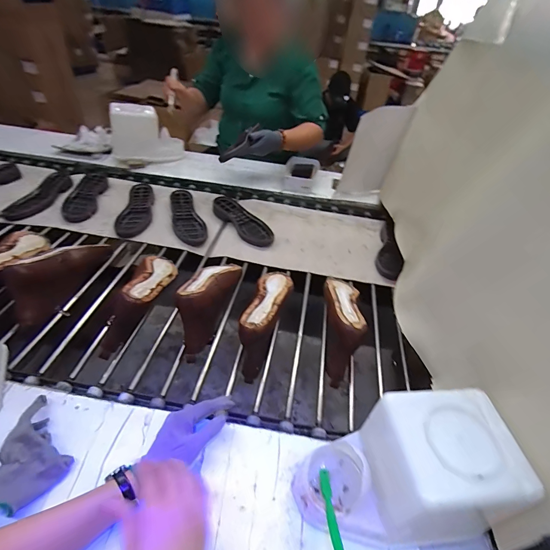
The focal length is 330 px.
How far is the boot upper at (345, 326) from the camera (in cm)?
70.1
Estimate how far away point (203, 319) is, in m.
0.67
